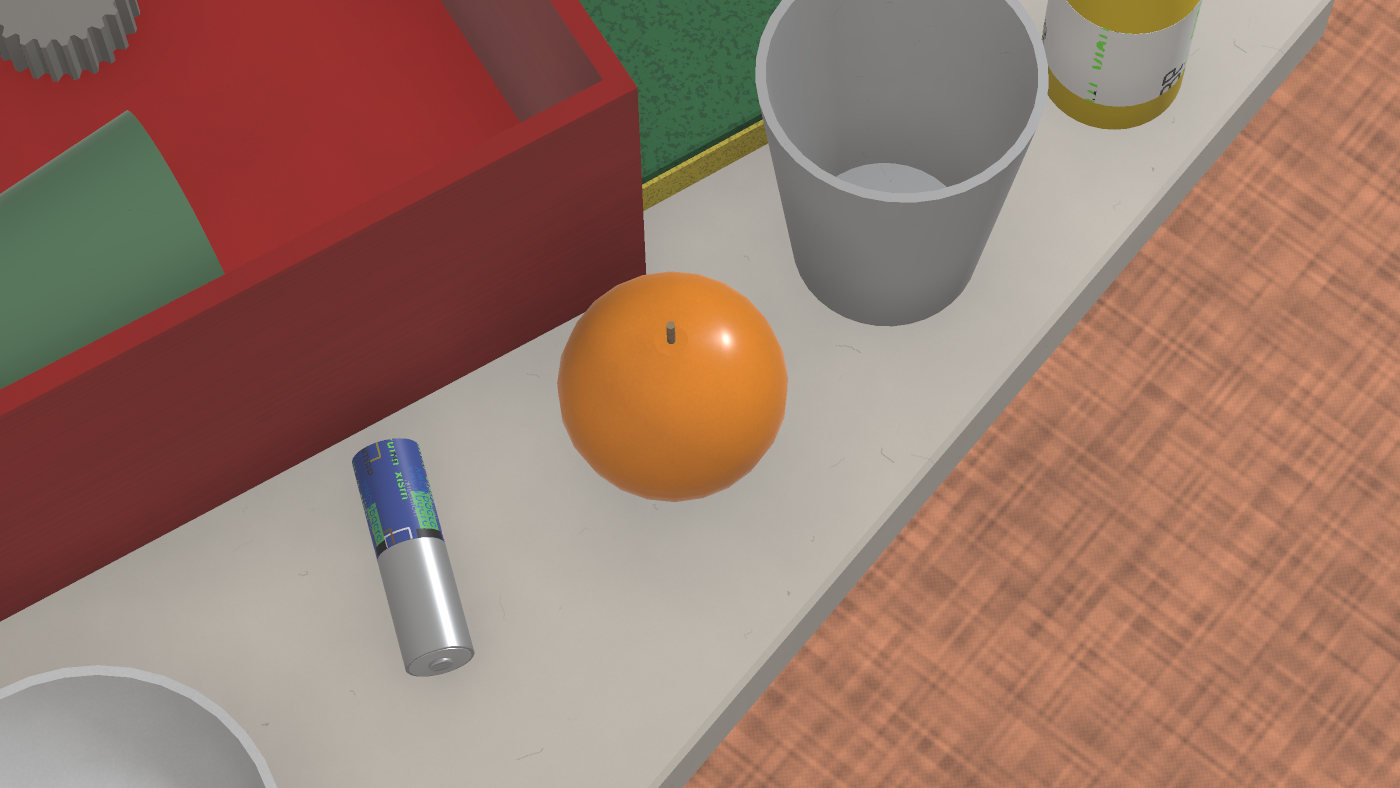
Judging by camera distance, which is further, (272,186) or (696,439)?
(272,186)

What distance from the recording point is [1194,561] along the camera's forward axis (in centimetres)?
170.3

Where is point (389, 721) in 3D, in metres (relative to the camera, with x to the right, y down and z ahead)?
(-0.092, 0.097, 0.978)

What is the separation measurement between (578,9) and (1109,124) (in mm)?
204

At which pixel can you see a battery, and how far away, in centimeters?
(412,557), 97.8 centimeters

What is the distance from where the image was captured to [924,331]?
103.1 centimetres

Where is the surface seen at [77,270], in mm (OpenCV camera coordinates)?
(-181, -36, 961)

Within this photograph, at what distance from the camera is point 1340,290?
1.768m

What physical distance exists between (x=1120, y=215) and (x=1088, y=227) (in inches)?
0.44

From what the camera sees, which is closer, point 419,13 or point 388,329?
point 388,329

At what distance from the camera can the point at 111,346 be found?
0.897 metres

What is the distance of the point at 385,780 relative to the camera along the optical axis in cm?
97.1

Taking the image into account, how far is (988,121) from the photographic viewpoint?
1.002 meters

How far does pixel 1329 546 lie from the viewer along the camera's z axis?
170.6cm

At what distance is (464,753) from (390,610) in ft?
0.157

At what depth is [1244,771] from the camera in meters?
1.655

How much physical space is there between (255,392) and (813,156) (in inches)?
7.63
